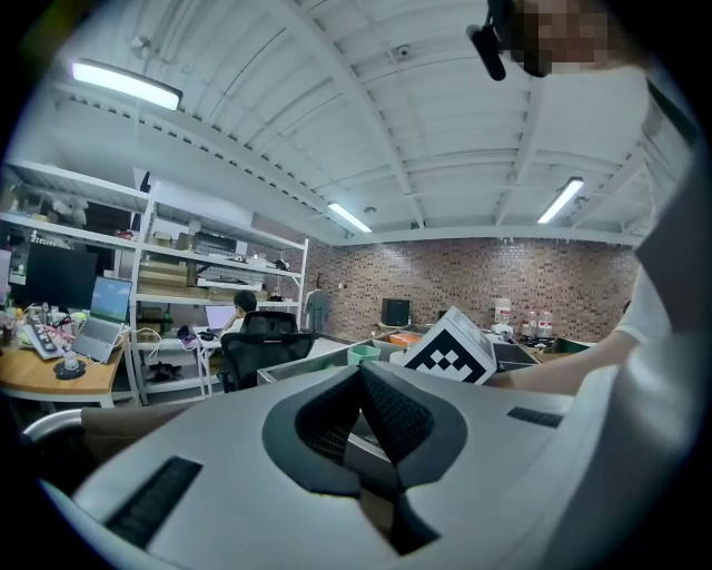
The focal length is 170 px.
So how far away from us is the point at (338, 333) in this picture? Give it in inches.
158.9 inches.
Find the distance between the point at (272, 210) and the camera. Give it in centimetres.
263.0 centimetres.
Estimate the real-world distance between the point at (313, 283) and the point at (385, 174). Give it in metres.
3.347 metres.
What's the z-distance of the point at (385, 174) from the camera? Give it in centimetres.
209.6 centimetres.
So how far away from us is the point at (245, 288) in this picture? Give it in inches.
65.1 inches.
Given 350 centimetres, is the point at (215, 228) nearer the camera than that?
Yes.
